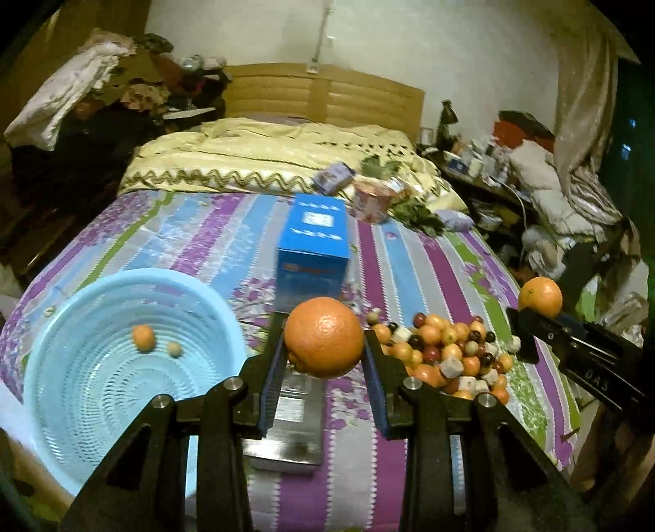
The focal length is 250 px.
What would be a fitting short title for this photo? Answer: Gripper Picking Up an Orange
If you stretched a string from pixel 281,355 straight to pixel 362,351, how long would it be? Answer: 0.036 meters
Please estimate how far the small pale fruit at 175,348 lies from the blue box at 312,245. Answer: 0.273 meters
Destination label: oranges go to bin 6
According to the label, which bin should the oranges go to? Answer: Bin 6
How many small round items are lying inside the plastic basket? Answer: Two
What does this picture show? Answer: A black gripper holds an orange above a striped bed where a light blue basket, a blue box and a pile of small fruit and pale cubes are laid out in a cluttered room.
